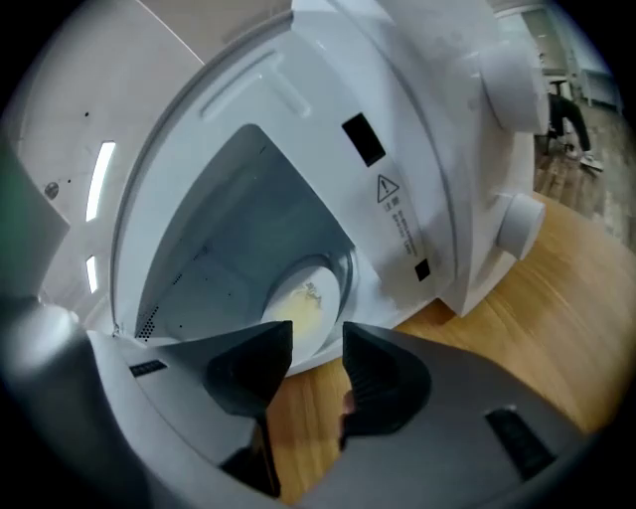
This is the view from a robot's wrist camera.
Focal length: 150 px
the spot at (331, 249) vs the turntable at pixel (348, 267) nearer: The turntable at pixel (348, 267).
the spot at (402, 216) vs the plate at pixel (304, 304) nearer: The spot at (402, 216).
the spot at (328, 169) vs the spot at (302, 359) nearer: The spot at (328, 169).
the spot at (329, 158) vs the spot at (346, 273) nearer: The spot at (329, 158).
the spot at (336, 368) depth value: 16.9 centimetres.
